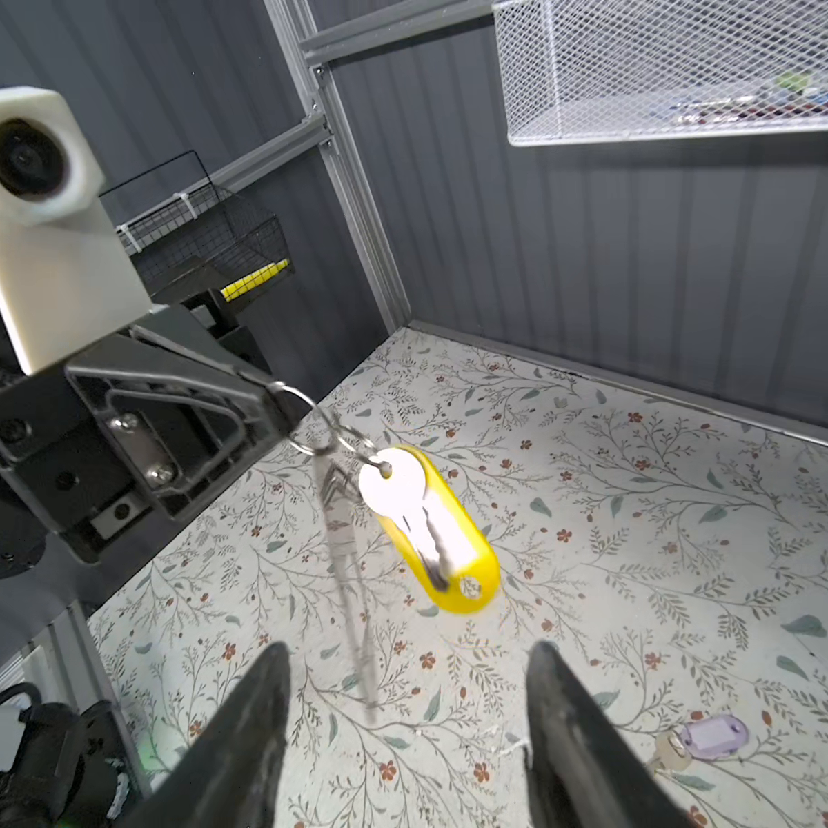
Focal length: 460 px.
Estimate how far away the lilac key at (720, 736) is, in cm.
36.4
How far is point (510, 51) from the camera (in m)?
0.408
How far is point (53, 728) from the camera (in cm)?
43.9
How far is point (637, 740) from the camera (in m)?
0.392
